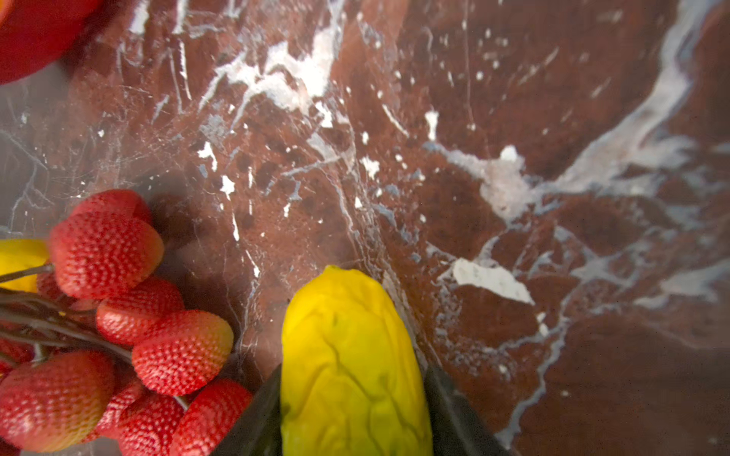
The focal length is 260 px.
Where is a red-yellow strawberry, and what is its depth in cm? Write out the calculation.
Pixel: (181, 355)
Edge pixels: (155, 323), (211, 379)
Apparent span = √((211 - 155)² + (379 - 323)²) = 79 px
Physical span ≈ 3.5 cm
Depth = focal length · physical span / apparent span = 260 · 3.5 / 79 = 11.5 cm
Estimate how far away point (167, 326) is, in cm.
11.7
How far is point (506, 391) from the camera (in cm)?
9.4
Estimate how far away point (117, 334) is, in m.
0.124
